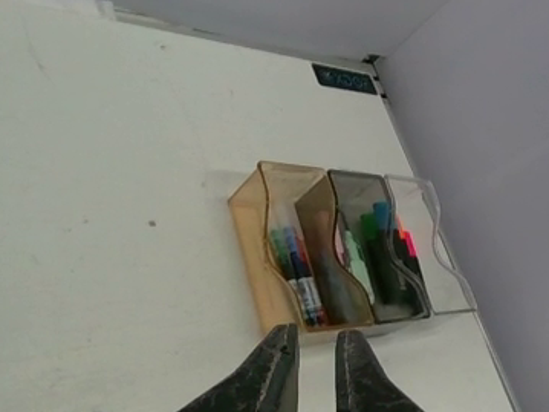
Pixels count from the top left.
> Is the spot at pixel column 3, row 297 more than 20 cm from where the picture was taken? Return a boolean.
True
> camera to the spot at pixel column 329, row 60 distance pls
82.1 cm
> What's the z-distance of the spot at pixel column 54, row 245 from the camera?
47.0 cm
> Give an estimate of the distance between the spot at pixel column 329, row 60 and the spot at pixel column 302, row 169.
29.9 cm
